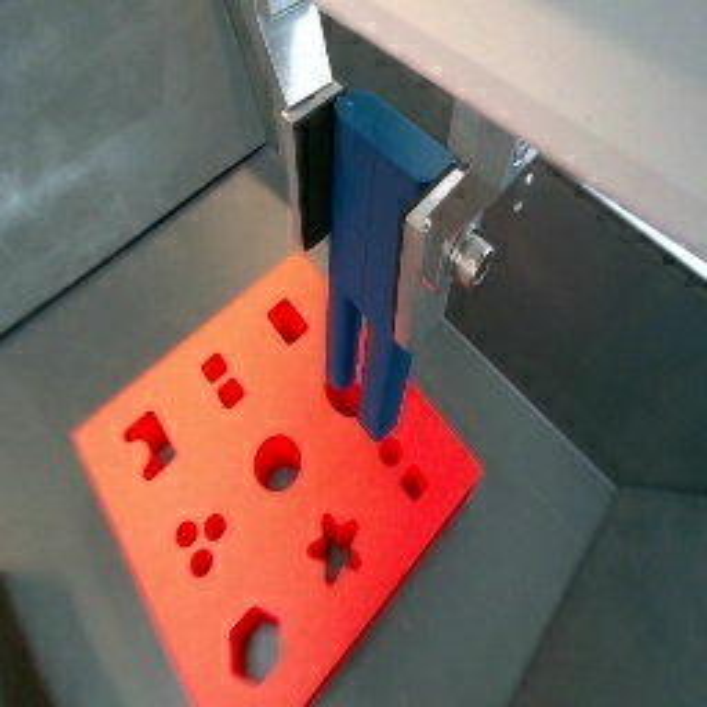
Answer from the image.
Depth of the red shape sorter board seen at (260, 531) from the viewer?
31 cm
